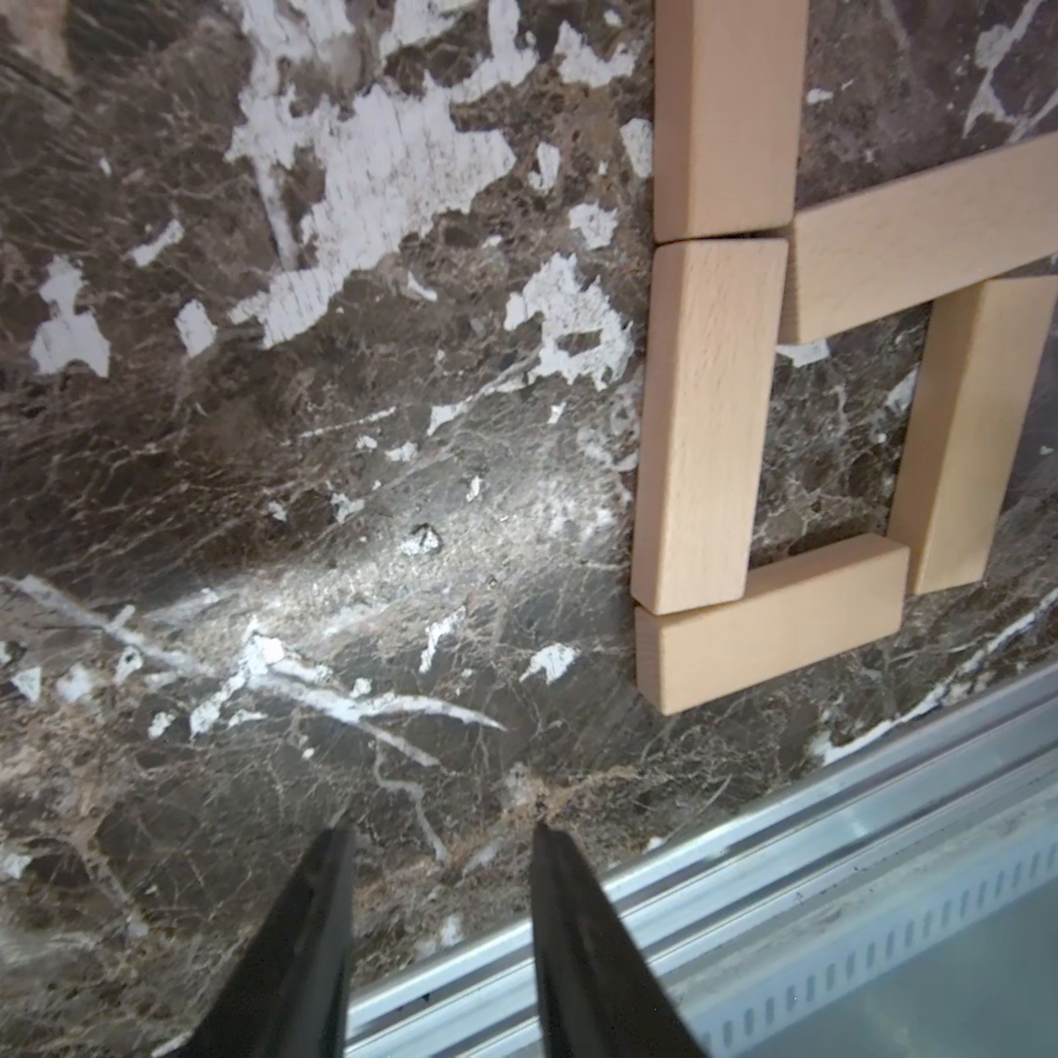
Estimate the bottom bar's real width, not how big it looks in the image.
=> 3.3 centimeters
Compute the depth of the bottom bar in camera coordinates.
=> 18.2 centimeters
